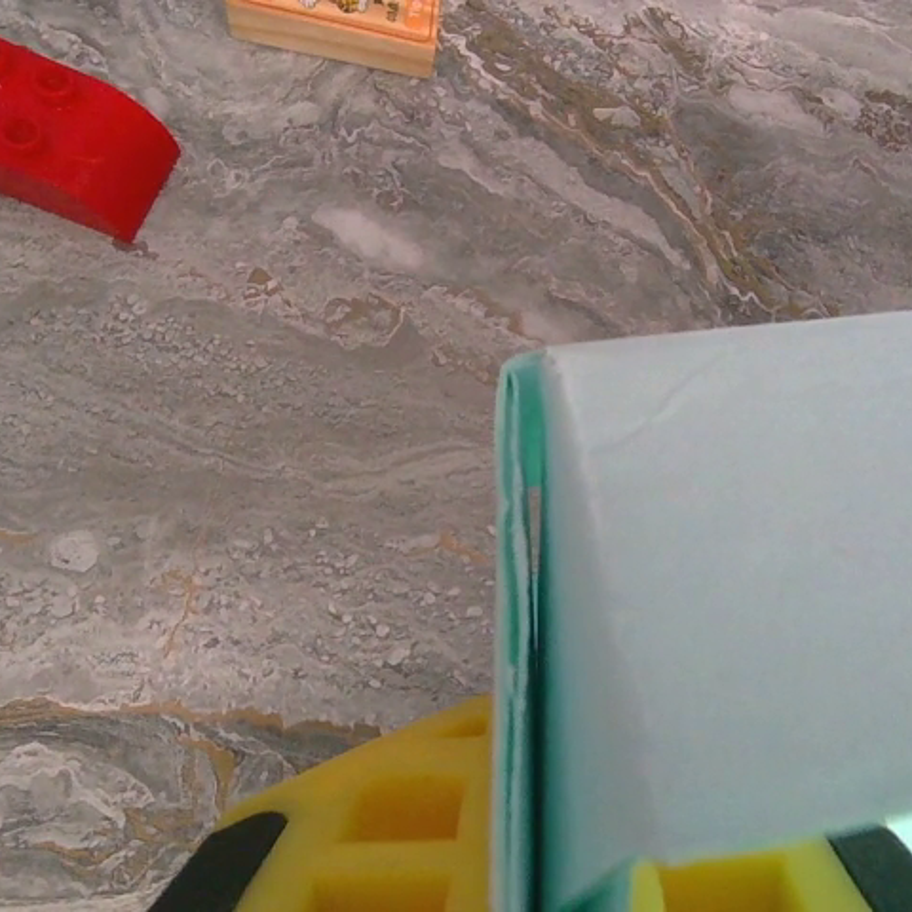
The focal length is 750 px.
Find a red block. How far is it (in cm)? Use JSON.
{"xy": [14, 122], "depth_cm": 18.0}
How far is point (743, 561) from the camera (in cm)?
7.4
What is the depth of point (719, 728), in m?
0.06
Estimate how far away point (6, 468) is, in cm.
18.1
